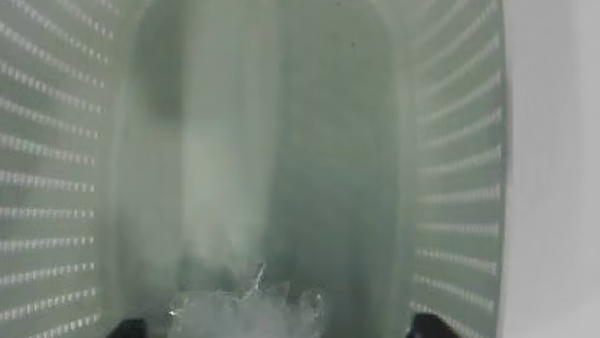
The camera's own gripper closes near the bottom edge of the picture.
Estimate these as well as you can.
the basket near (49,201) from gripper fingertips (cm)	16.2
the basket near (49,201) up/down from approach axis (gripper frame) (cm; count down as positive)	3.8
